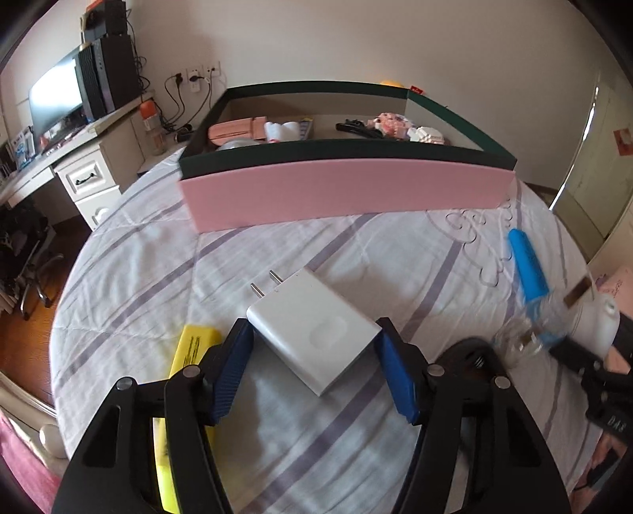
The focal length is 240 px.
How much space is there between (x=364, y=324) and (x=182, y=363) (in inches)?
3.28

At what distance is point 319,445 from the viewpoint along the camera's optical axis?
8.2 cm

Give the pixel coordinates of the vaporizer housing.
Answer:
(597, 324)

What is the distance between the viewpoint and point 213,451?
0.077 metres

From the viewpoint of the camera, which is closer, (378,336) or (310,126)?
(378,336)

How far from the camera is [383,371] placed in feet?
0.342

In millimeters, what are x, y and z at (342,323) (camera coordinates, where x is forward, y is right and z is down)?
(98, 13, 26)

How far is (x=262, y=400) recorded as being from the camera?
95 millimetres

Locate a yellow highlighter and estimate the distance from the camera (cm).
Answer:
[190,348], 9.9 cm

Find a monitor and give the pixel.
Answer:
(55,99)

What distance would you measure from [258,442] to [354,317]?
71mm

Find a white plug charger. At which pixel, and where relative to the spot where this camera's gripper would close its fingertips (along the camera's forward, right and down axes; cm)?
[316,336], offset (-3.5, 0.3, -0.4)

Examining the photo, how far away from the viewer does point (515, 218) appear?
0.182 meters

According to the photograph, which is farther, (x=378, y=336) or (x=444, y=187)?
(x=444, y=187)

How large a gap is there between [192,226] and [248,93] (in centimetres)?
23.3

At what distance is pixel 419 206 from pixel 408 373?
143 mm

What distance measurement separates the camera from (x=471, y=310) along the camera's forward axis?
124 mm

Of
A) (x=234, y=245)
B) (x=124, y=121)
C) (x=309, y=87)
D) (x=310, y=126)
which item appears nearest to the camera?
(x=234, y=245)

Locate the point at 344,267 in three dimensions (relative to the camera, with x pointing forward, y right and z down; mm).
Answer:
(145, 20, 4)

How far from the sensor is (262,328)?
101 mm

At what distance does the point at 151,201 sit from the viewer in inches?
7.41
